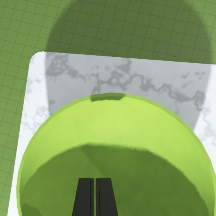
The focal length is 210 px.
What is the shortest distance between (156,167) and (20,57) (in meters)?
0.21

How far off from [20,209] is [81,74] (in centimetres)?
15.8

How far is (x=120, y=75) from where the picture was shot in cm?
25.5

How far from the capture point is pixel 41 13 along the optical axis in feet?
0.89

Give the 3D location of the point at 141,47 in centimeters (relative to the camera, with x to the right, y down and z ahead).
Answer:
(4.0, -7.2, 25.7)

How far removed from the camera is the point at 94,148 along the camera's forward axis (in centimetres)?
24.5

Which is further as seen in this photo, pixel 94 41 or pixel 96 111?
pixel 94 41

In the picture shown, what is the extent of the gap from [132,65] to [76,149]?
0.12m

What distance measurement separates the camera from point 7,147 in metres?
0.26

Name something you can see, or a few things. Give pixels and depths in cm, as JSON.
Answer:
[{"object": "bowl", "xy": [120, 151], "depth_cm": 24.3}]

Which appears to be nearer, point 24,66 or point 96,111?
point 96,111

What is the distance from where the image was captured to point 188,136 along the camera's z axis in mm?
182

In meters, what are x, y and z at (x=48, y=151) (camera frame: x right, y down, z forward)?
(-0.061, 0.044, 0.214)

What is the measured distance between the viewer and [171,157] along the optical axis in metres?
0.22

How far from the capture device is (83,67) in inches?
10.20

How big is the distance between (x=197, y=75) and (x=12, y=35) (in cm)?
23.5

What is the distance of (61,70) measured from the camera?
261 mm

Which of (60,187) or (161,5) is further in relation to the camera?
(161,5)
